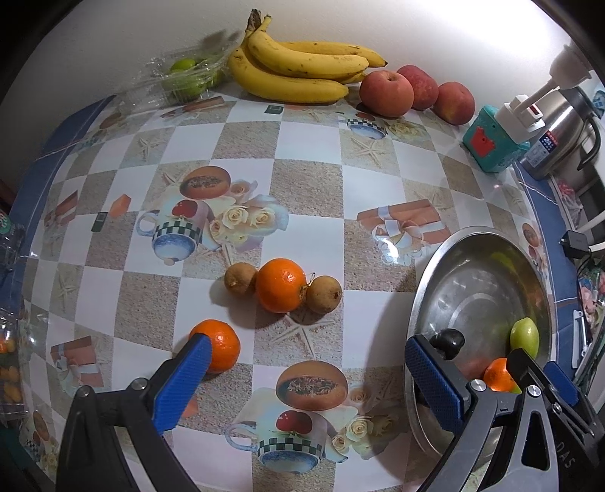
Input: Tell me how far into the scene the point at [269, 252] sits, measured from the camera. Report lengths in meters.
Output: 0.183 meters
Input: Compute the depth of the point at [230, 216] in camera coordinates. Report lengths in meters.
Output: 0.188 meters
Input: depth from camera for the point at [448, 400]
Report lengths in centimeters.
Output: 6.3 centimeters
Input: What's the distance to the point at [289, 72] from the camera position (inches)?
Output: 8.3 inches
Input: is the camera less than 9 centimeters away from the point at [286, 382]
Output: no
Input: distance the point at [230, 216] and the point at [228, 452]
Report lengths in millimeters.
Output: 196 millimeters
